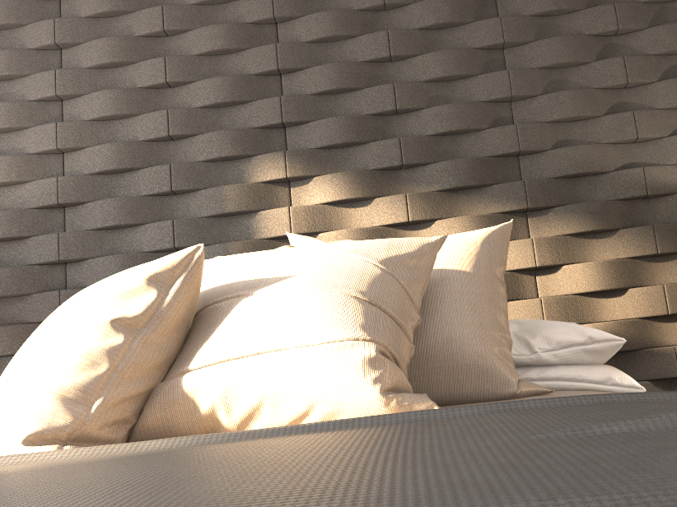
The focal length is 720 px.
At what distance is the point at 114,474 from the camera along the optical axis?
0.80 m

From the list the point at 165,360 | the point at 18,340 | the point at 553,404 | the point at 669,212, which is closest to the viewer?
the point at 553,404

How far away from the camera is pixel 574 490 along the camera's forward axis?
0.49 metres

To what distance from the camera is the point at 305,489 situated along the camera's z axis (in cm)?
58

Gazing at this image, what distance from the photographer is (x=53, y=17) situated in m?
2.74

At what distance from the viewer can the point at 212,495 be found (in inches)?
23.9

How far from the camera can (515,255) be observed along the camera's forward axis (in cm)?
237

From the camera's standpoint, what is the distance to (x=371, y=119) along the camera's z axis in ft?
8.25

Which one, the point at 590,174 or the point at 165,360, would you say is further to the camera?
the point at 590,174

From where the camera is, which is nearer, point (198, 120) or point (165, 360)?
point (165, 360)

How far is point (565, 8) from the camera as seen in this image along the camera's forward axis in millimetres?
2470

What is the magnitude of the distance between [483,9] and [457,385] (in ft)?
4.98

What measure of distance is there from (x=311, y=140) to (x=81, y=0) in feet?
3.36

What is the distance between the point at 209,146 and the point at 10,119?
2.38ft

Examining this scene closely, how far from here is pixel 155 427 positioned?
1382 millimetres

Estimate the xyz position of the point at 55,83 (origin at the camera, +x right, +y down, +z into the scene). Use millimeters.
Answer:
(-1005, -608, 2652)

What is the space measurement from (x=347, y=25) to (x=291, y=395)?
1637 mm

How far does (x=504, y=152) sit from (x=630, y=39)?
0.62 m

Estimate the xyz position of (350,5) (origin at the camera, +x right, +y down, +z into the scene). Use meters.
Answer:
(0.04, -0.90, 2.59)

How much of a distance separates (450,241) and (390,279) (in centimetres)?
38

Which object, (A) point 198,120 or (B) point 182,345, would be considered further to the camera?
(A) point 198,120

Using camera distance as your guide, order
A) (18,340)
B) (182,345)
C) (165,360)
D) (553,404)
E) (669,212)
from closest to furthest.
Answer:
(553,404)
(165,360)
(182,345)
(669,212)
(18,340)

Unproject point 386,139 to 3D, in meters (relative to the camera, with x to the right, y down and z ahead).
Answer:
(0.17, -0.39, 2.48)
